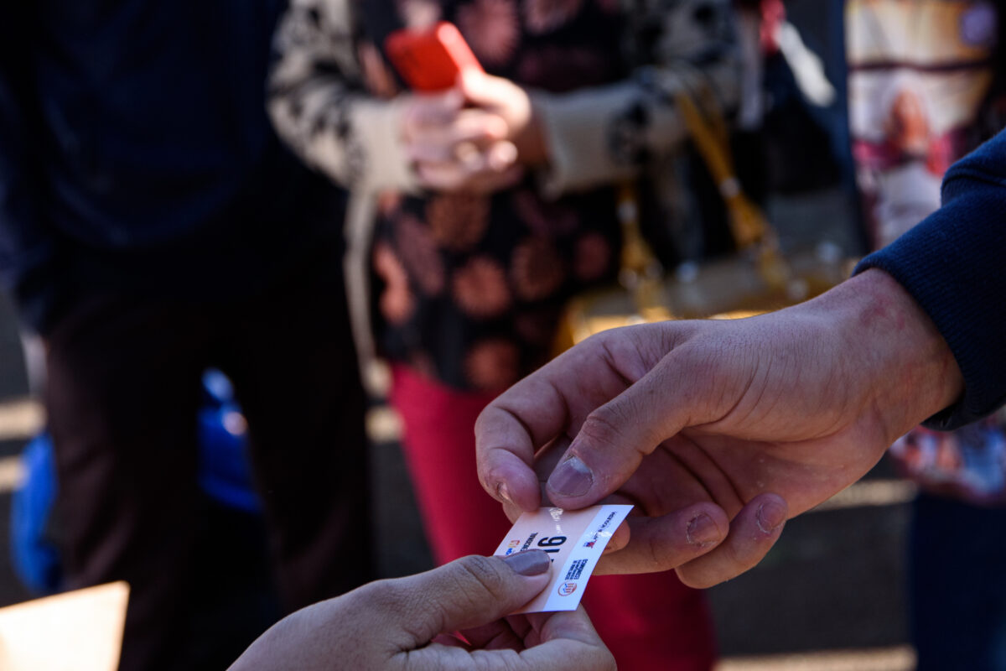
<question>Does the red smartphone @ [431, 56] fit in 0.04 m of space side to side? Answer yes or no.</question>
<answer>no</answer>
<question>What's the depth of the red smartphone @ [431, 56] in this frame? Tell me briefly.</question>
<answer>Looks like 1.43 m.</answer>
